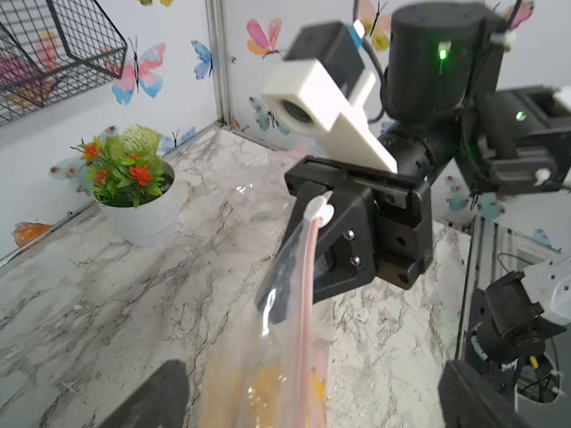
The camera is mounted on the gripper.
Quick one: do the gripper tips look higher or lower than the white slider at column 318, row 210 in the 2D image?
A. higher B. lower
B
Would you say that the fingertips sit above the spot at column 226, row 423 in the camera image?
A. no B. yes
B
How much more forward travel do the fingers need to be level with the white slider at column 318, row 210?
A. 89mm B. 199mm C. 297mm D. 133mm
A
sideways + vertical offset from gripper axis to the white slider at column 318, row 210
right: 6mm / up: 3mm
